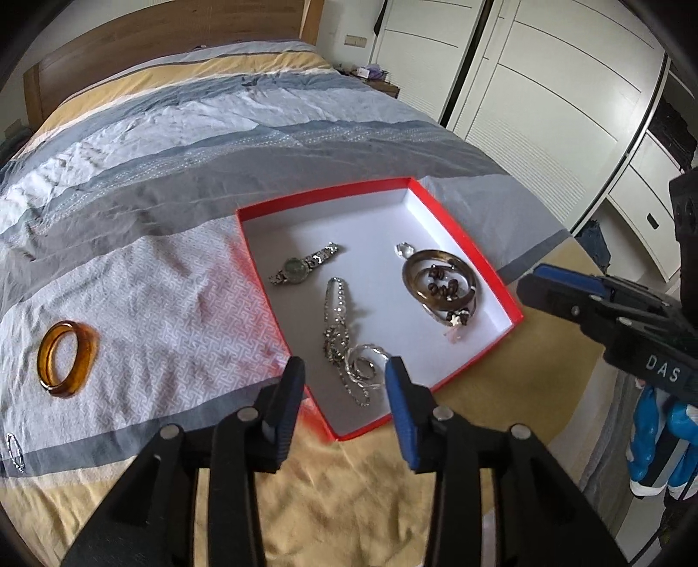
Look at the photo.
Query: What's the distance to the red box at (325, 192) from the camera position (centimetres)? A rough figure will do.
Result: 25 cm
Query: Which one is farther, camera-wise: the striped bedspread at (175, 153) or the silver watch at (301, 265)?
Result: The striped bedspread
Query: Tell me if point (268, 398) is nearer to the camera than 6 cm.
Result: No
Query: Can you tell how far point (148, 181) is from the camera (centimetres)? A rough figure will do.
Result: 28 cm
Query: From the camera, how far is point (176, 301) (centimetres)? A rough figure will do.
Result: 20 cm
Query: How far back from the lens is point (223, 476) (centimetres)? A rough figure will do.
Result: 5 cm
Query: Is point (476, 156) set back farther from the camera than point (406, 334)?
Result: Yes
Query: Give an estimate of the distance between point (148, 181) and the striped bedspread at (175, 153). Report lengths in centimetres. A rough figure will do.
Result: 9 cm
